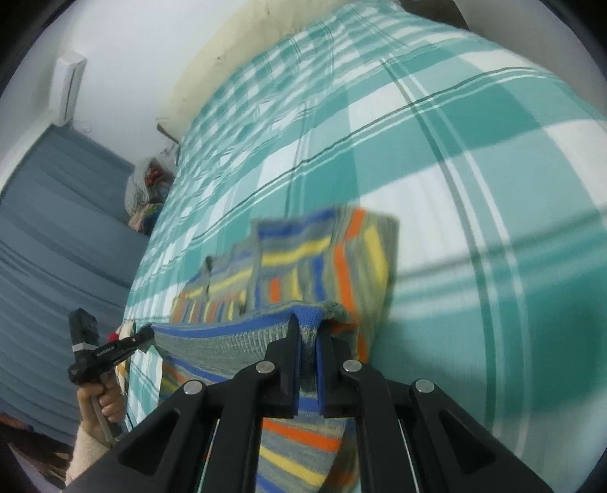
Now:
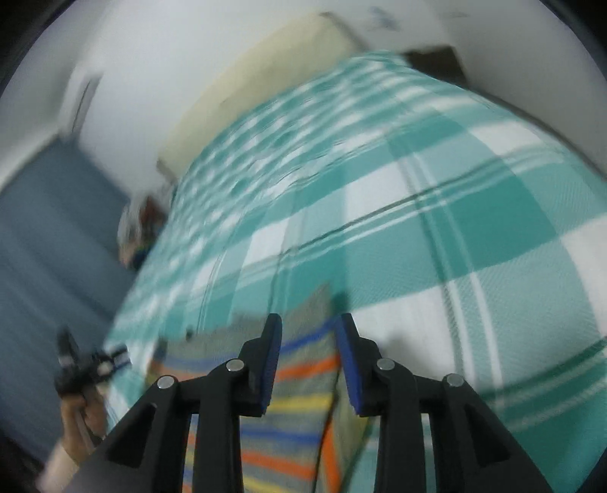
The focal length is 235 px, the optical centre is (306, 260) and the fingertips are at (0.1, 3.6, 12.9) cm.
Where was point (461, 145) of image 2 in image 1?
[452, 66]
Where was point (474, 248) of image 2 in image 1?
[466, 136]
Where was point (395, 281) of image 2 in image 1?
[399, 165]
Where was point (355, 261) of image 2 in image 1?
[362, 157]
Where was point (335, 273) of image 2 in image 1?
[345, 170]
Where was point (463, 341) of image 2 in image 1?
[466, 204]
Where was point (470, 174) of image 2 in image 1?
[460, 85]
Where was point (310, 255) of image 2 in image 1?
[321, 161]
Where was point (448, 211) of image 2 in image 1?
[441, 111]
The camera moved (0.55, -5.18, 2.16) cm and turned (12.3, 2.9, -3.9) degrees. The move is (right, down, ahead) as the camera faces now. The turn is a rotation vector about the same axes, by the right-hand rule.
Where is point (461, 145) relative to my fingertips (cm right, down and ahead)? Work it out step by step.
Same point in image 1: (452, 66)
Lens distortion: too large to triangulate
Depth by eye ≈ 19.5 cm
Right of the camera ≈ 17.3 cm
Down from the camera ≈ -12.8 cm
From the fingertips = (right, down, depth) - fingertips = (17.3, -12.8, 19.5) - (0.1, 3.6, 12.9) = (17.2, -16.4, 6.6) cm
Between the fingers? no
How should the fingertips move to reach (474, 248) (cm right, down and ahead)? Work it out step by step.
Same point in image 1: (466, 136)
Lens distortion: too large to triangulate
Depth by eye ≈ 13.8 cm
Right of the camera ≈ 12.1 cm
Down from the camera ≈ -0.9 cm
From the fingertips = (right, down, depth) - fingertips = (12.1, -0.9, 13.8) - (0.1, 3.6, 12.9) = (12.0, -4.5, 0.9) cm
Between the fingers? no
